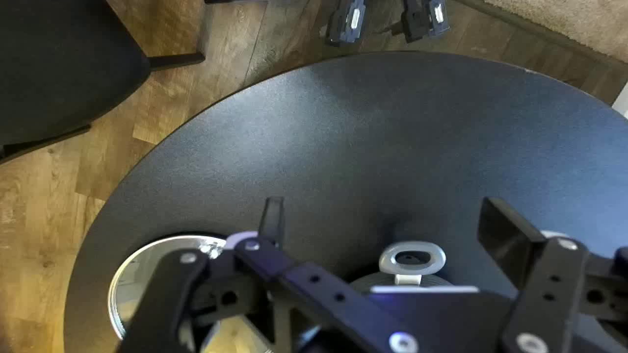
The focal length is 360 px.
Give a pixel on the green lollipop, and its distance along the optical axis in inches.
I can't tell, because I don't see any green lollipop.

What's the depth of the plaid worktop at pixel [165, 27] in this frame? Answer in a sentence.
I can't spot any plaid worktop.

